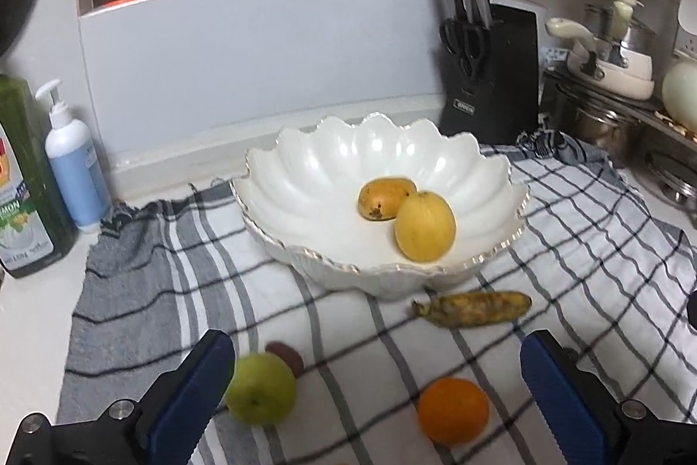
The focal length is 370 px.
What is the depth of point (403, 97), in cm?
56.3
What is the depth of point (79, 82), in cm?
30.2
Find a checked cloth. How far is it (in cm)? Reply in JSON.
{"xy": [608, 276], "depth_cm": 34.3}
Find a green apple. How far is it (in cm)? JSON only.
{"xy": [260, 394], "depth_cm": 19.5}
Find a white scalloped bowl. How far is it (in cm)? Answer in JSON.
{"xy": [296, 197], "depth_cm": 40.1}
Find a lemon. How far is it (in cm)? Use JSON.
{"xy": [426, 227], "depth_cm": 31.3}
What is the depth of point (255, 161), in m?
0.368
